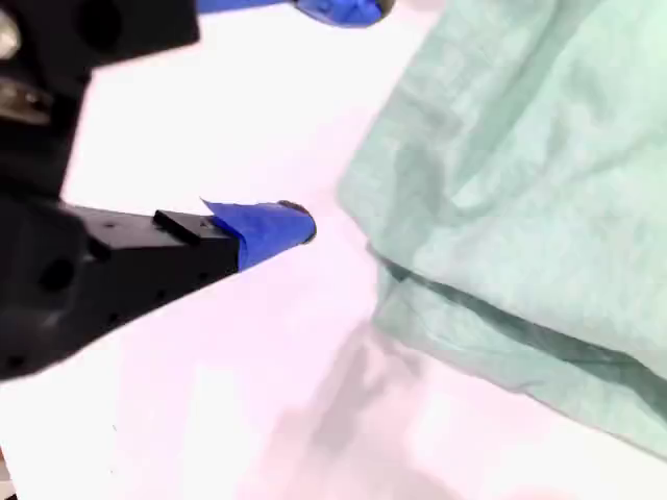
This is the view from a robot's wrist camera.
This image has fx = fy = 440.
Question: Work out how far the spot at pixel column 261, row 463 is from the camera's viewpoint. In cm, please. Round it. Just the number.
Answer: 20

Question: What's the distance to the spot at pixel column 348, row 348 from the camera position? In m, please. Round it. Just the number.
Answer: 0.18

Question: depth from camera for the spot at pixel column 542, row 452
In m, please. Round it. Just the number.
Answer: 0.13

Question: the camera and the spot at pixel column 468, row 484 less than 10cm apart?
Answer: no

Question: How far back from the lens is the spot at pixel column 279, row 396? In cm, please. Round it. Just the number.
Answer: 20

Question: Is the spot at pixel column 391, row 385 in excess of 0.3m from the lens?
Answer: no

